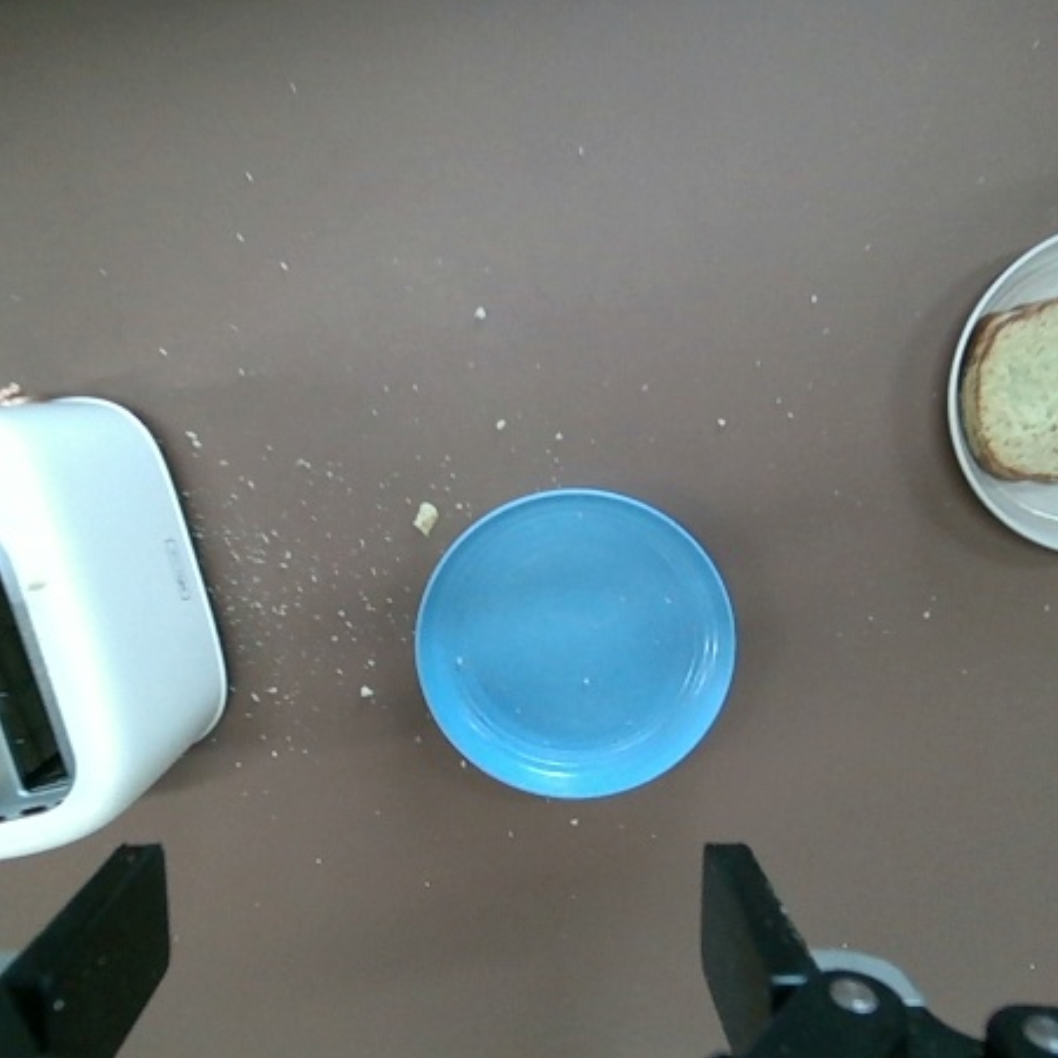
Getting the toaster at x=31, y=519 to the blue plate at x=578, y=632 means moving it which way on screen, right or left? Right
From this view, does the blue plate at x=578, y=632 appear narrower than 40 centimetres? Yes
